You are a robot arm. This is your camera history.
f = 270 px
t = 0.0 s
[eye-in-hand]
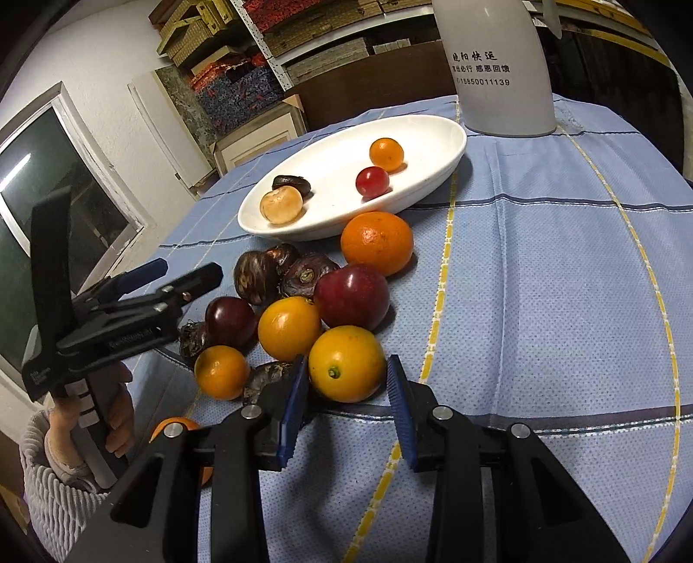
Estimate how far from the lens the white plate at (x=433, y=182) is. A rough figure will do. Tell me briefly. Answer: Depth: 18 cm.
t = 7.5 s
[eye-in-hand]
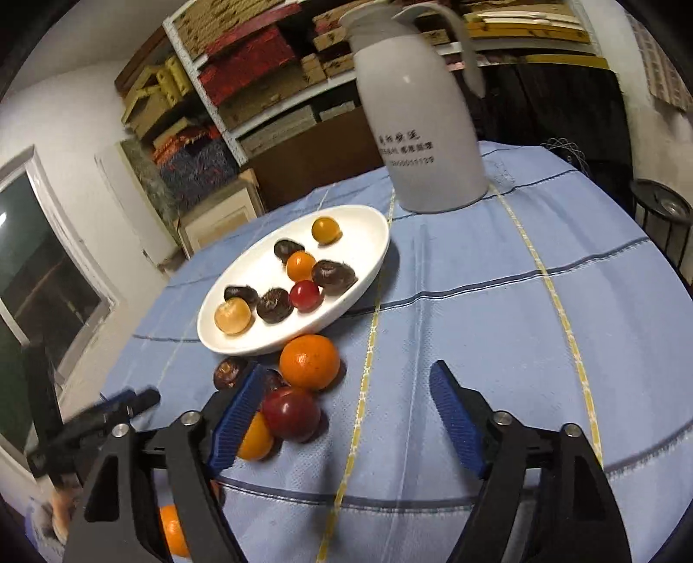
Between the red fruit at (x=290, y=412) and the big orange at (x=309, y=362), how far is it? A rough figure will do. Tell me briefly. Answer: Roughly 4 cm.
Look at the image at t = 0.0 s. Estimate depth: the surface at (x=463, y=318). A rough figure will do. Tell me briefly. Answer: Estimated at 13 cm.
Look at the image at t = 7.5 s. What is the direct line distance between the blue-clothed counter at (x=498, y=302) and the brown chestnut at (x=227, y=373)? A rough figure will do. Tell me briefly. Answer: Somewhere around 24 cm.
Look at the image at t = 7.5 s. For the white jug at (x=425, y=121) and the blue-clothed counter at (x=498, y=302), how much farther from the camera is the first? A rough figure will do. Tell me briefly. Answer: by 6 cm
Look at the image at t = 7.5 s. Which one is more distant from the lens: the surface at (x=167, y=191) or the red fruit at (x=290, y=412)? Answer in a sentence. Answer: The surface at (x=167, y=191) is further.
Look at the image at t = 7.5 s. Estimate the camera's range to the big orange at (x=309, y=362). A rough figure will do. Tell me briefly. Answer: About 18 cm from the camera.
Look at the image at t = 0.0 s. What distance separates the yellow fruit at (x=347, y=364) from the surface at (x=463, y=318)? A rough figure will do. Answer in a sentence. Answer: I'd say 7 cm.
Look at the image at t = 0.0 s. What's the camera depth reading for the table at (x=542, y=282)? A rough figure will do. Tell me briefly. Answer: Around 12 cm.
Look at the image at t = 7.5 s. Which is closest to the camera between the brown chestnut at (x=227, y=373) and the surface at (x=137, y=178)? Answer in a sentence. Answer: The brown chestnut at (x=227, y=373) is the nearer one.
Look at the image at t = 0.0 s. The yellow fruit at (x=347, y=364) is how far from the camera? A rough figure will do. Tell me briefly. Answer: Depth: 11 cm.
